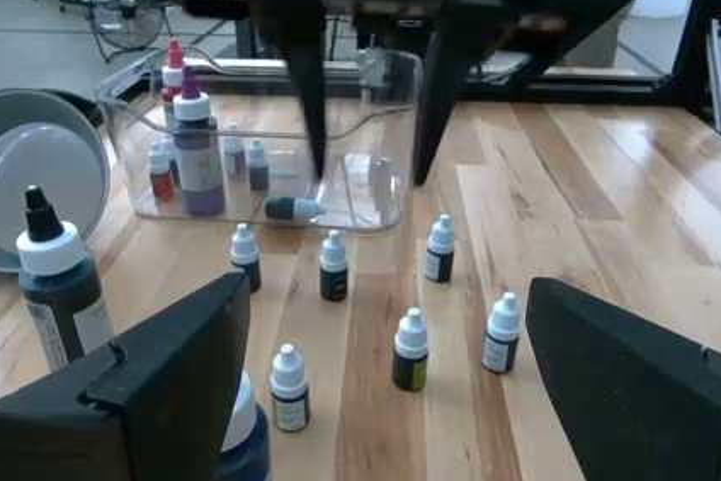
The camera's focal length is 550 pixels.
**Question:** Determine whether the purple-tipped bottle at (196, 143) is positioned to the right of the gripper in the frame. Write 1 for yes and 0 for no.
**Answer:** 0

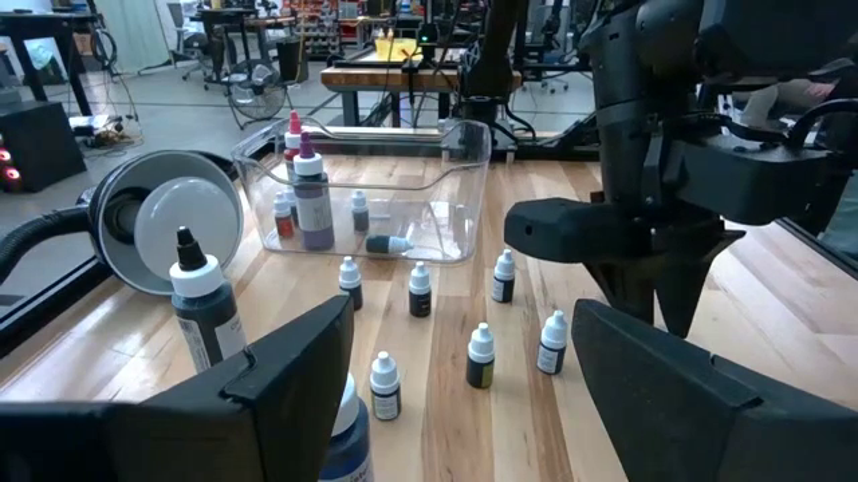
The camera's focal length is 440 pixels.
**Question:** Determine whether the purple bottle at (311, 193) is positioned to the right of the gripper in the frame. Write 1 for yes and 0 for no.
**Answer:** 0

